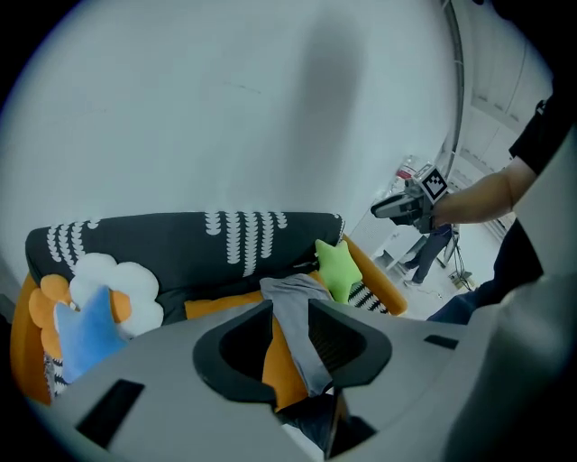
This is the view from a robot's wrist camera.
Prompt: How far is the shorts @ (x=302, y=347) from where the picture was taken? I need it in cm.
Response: around 29.9 cm

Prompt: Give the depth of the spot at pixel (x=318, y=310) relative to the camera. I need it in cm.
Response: around 9.4 cm

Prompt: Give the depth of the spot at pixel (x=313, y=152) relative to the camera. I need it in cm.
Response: around 45.9 cm

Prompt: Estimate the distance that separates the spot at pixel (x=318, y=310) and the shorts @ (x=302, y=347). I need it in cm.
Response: around 32.3 cm

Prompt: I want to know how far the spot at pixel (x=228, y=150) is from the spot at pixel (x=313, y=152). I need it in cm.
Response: around 29.8 cm

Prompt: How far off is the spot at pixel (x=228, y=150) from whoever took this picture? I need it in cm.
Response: around 32.6 cm

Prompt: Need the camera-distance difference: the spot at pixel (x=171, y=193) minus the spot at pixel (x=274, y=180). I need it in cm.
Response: around -16.0 cm

